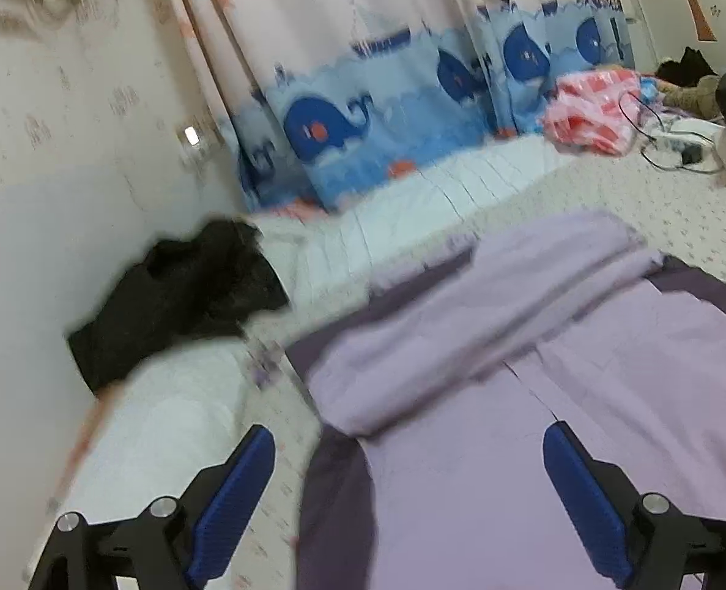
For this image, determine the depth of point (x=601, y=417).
26.8 cm
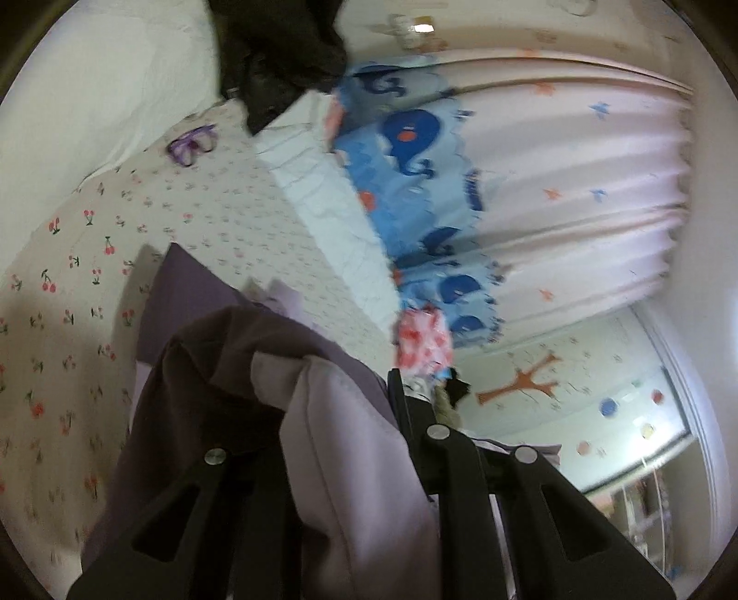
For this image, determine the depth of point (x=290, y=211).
53.7 cm
